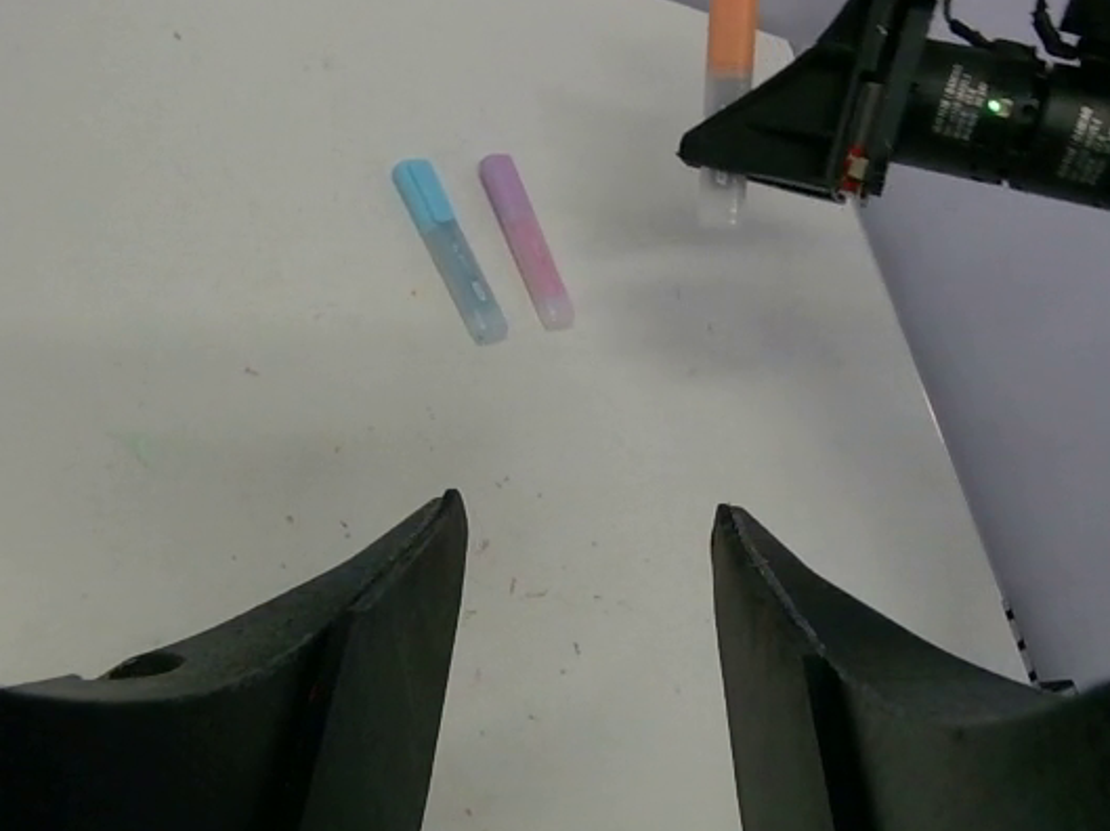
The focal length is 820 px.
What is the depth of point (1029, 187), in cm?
37.0
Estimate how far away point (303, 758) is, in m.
0.075
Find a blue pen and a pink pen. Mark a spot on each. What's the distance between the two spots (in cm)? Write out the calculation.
Blue pen: at (418, 181), depth ≈ 48.3 cm
Pink pen: at (502, 181), depth ≈ 52.3 cm
Offset across the image ≈ 4.5 cm
Depth offset = 52.3 − 48.3 = 4.0 cm
Distance = √(offset across the image² + depth offset²) = √(4.5² + 4.0²) = 6.0 cm
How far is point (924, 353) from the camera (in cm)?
84.1
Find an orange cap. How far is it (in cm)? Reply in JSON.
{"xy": [735, 3], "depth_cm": 39.8}
